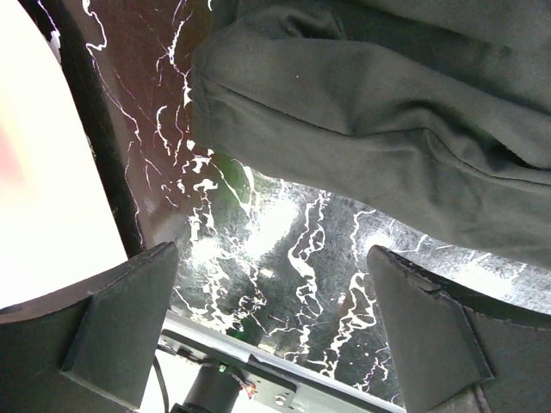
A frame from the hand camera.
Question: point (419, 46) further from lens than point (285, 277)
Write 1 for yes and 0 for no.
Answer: 0

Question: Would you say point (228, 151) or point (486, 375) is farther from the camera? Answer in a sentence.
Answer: Checking point (228, 151) against point (486, 375), the farther from the camera turns out to be point (228, 151).

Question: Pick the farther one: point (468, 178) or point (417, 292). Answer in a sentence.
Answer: Of point (468, 178) and point (417, 292), the more remote from the camera is point (468, 178).

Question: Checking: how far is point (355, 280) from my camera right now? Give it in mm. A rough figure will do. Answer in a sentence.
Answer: The photo places point (355, 280) at a depth of 272 millimetres.

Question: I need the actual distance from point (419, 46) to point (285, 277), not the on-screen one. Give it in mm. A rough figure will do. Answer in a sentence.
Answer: The 3D distance between point (419, 46) and point (285, 277) comes to 207 millimetres.

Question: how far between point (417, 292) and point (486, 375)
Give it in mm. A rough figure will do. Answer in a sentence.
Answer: Point (486, 375) lies at a distance from point (417, 292) of about 34 millimetres.

